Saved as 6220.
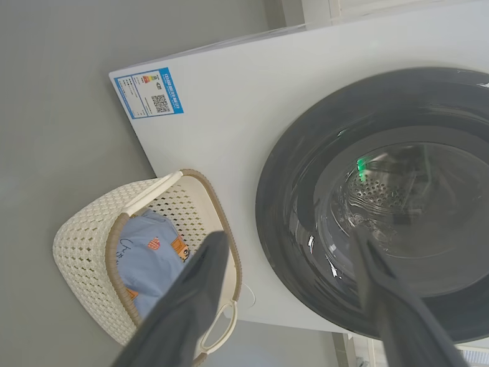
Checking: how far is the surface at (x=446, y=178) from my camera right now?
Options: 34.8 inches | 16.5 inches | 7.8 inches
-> 16.5 inches
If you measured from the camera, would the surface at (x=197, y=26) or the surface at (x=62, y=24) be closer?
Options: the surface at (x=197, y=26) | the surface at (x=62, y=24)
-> the surface at (x=62, y=24)
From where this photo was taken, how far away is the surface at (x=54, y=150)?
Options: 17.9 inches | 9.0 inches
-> 17.9 inches
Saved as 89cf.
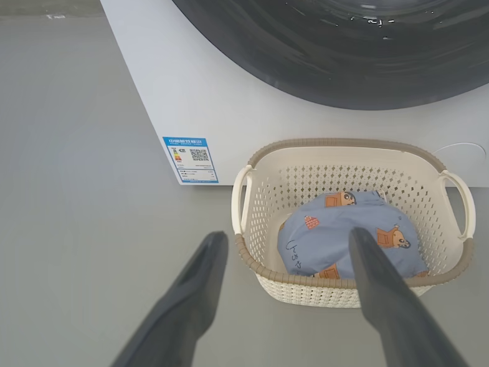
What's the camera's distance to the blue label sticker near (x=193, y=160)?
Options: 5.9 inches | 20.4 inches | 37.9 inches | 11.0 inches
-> 20.4 inches
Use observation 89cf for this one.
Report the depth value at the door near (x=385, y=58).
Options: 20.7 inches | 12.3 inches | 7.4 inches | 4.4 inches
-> 12.3 inches
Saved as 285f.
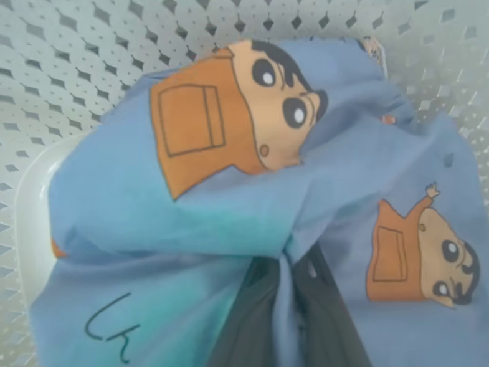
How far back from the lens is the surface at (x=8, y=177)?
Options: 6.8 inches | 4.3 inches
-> 6.8 inches
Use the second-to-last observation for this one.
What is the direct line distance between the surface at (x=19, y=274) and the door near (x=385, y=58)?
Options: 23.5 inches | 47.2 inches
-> 23.5 inches
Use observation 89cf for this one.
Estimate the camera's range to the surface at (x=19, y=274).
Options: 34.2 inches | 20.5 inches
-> 20.5 inches
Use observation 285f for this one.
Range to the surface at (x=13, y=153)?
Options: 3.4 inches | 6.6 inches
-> 6.6 inches
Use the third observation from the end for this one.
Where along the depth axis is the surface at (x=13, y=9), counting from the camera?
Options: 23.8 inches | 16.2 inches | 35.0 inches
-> 16.2 inches
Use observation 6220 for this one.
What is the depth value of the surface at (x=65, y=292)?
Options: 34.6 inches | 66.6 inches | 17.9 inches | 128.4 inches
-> 17.9 inches
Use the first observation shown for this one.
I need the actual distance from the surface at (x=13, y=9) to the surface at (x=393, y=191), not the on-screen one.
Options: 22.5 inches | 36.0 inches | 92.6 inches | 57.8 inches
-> 22.5 inches
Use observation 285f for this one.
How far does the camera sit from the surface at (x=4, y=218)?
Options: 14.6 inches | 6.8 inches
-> 6.8 inches
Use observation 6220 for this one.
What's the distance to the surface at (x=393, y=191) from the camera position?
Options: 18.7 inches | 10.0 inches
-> 18.7 inches
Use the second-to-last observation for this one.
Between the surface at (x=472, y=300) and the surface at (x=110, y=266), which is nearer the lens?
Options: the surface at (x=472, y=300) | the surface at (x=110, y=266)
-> the surface at (x=472, y=300)
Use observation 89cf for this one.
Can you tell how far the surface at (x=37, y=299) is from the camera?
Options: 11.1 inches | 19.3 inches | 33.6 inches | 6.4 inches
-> 19.3 inches
